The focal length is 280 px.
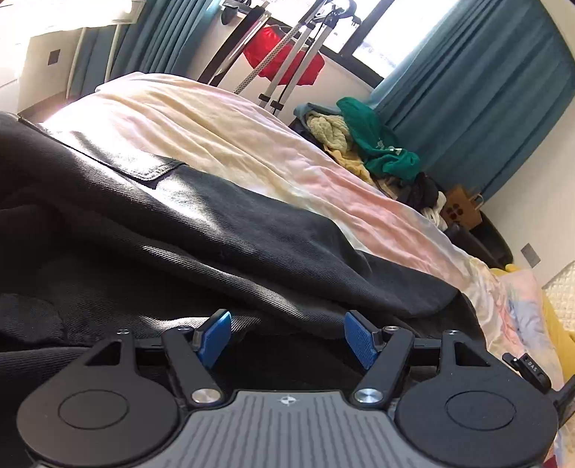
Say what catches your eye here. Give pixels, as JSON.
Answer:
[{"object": "black twill garment", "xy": [218, 227]}]

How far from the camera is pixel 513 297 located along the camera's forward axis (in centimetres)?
95.6

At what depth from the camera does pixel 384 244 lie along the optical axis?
0.522m

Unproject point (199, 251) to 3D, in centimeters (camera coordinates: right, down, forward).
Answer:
(-6.2, 1.2, 18.9)

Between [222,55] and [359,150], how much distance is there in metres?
0.967

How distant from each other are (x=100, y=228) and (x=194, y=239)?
70 mm

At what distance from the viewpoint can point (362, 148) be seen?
1.447 metres

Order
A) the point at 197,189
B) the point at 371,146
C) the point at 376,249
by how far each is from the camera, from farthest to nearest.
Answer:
the point at 371,146 > the point at 376,249 > the point at 197,189

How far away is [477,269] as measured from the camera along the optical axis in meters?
0.883

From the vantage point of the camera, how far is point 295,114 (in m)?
1.463

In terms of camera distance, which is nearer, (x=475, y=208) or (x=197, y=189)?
(x=197, y=189)

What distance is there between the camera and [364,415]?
51 mm

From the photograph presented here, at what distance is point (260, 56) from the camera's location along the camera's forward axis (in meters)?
1.101

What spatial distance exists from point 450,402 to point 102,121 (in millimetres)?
439

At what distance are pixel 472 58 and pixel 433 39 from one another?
0.344 meters

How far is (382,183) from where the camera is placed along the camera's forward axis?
144.1 centimetres

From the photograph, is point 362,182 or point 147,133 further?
point 362,182

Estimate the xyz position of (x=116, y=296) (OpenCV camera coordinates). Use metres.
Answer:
(-0.115, 0.040, 0.159)
